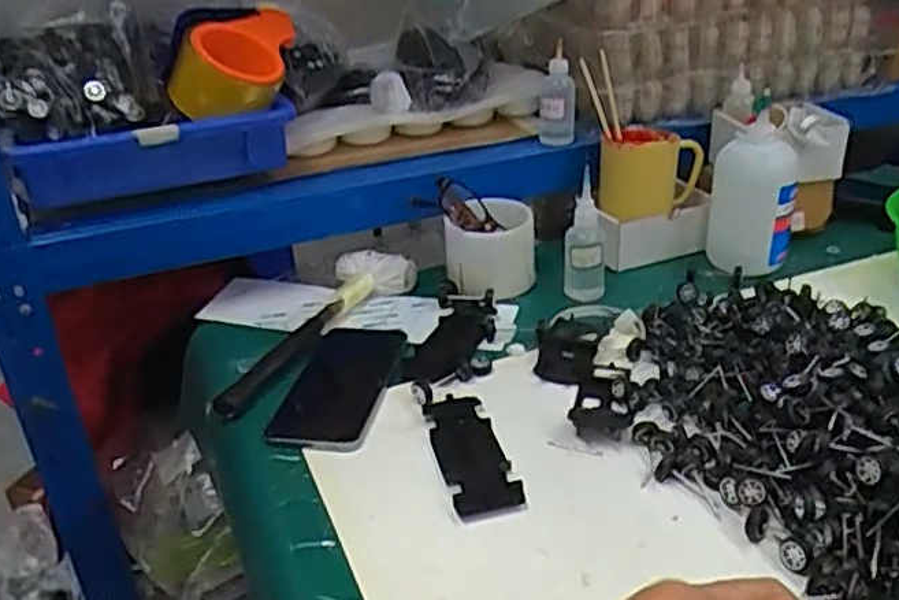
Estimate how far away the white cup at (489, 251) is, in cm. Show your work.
Edge pixels: (495, 197), (496, 300)
Real size ≈ 10.1 cm
Size in pixels = √((496 − 495)² + (300 − 197)²) = 103 px
Focal length ≈ 830 px
Distance = focal length × real size ÷ size in pixels = 830 × 10.1 ÷ 103 = 81.4 cm
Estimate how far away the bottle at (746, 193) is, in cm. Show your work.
Edge pixels: (767, 111), (747, 276)
Real size ≈ 16.6 cm
Size in pixels = √((767 − 747)² + (276 − 111)²) = 166 px
Distance = focal length × real size ÷ size in pixels = 830 × 16.6 ÷ 166 = 83.0 cm
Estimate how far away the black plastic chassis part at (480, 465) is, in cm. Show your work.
Edge pixels: (449, 394), (495, 514)
Real size ≈ 9.3 cm
Size in pixels = √((495 − 449)² + (514 − 394)²) = 129 px
Distance = focal length × real size ÷ size in pixels = 830 × 9.3 ÷ 129 = 59.8 cm
